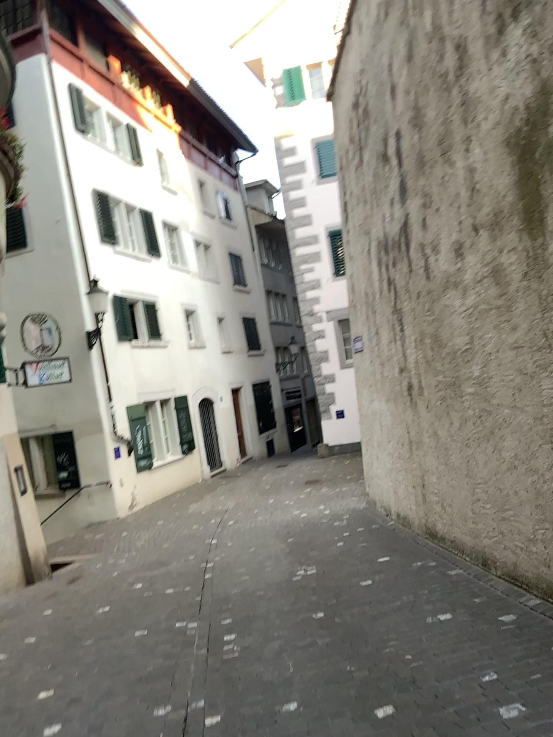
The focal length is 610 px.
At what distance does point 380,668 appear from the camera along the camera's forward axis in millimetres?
3316

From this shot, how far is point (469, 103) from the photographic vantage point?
4.30m

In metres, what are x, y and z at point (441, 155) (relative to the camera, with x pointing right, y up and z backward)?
(1.34, 1.66, -4.95)

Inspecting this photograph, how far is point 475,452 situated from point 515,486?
43cm

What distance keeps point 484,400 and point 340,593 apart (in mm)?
1888

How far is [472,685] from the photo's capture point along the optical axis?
289 cm

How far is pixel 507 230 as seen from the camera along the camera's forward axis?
3875mm

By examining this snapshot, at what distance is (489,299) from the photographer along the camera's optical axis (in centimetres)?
418

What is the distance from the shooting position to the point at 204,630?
452 cm

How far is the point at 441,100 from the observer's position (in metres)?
4.85

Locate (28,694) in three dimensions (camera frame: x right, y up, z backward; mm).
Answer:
(-1494, -2022, -3721)

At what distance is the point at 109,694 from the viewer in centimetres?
359

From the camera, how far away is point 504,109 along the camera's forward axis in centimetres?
376

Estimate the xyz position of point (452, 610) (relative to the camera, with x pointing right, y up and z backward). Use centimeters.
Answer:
(115, -163, -400)
